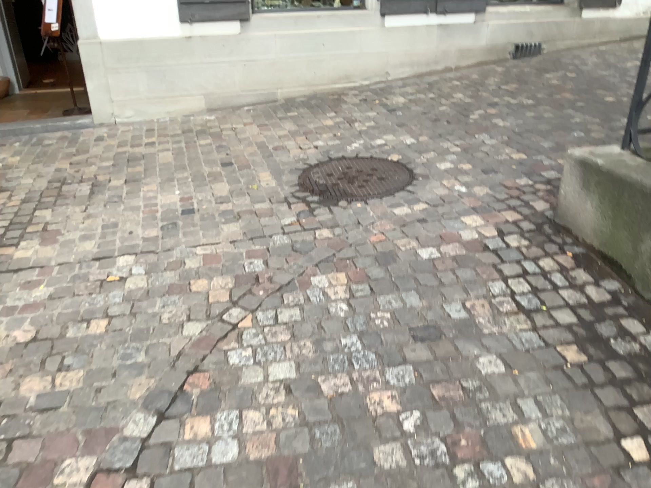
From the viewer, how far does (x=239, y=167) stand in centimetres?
367

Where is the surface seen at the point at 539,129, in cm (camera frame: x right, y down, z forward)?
(162, -85, 397)

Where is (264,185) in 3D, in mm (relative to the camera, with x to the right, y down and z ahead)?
(-348, -368, 3371)

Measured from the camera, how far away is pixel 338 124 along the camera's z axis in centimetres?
444

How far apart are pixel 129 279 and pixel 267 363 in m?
0.89

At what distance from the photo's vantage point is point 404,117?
451 centimetres

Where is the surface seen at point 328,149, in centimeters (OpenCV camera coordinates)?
(6, -68, 391)

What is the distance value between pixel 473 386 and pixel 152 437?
107 centimetres

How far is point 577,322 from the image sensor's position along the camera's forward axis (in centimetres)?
214

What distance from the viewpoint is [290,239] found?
2.77 m

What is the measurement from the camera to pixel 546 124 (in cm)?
404

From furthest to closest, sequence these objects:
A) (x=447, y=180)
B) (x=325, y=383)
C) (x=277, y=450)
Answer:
1. (x=447, y=180)
2. (x=325, y=383)
3. (x=277, y=450)

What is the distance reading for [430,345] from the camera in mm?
2033

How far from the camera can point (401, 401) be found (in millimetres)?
1794

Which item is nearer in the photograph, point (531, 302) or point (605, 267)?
point (531, 302)

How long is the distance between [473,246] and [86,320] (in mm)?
1785

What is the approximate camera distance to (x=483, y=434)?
65.9 inches

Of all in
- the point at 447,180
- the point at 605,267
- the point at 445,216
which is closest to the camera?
the point at 605,267

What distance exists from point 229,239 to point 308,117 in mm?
2239

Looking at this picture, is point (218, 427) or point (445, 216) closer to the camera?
point (218, 427)

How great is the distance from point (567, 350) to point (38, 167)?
3656 millimetres

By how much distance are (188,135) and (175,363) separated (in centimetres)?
285

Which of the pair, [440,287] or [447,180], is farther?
[447,180]
